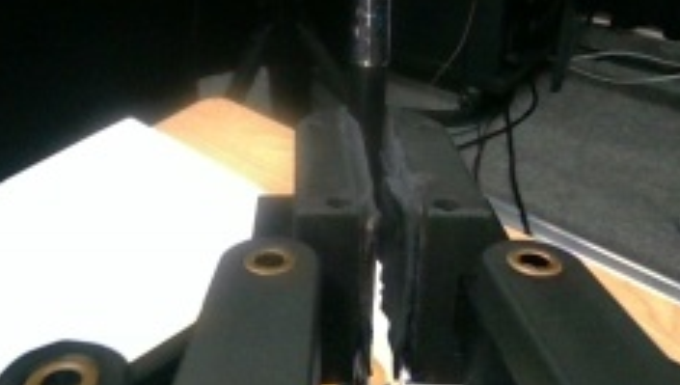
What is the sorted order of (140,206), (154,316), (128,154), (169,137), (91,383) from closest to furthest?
(91,383) → (154,316) → (140,206) → (128,154) → (169,137)

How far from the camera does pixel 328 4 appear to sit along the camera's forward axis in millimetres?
1622

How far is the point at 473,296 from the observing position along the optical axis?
7.7cm

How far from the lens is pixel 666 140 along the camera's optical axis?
5.142ft

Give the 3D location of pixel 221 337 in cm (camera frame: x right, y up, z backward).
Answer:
(-1.2, -1.4, -6.1)

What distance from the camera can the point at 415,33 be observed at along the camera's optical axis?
1.610 metres

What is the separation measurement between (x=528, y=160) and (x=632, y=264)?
0.371 meters

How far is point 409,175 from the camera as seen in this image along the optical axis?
0.086 meters

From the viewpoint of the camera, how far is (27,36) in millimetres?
865

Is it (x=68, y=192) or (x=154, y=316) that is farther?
(x=68, y=192)

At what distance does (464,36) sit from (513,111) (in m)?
0.279

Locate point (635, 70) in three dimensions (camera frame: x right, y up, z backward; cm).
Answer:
(84.9, 35.3, -184.0)

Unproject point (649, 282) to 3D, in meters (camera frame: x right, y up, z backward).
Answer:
(0.572, -0.164, -1.221)

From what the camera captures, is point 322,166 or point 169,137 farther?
point 169,137

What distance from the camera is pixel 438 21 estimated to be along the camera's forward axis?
5.101ft

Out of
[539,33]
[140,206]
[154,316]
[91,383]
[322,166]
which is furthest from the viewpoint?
[539,33]

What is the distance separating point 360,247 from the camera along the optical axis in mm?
81

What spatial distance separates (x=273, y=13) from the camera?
147.6 centimetres

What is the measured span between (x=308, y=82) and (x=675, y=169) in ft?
2.926

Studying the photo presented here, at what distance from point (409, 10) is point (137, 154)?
47.30 inches

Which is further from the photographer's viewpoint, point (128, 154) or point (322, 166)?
point (128, 154)

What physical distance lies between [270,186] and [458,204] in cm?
43.2

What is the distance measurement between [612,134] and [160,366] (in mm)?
1690
